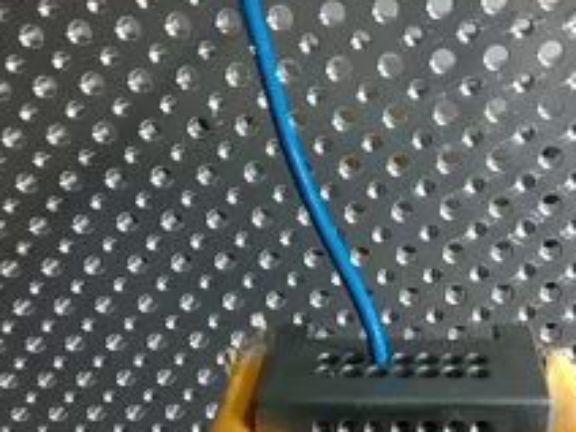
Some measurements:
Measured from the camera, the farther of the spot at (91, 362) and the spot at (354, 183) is the spot at (91, 362).
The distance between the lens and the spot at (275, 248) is 14 inches.
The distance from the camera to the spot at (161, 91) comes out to 13 inches.
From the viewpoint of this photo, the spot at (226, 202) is 14 inches away.
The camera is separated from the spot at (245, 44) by 13 inches.
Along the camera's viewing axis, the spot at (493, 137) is 12 inches out.
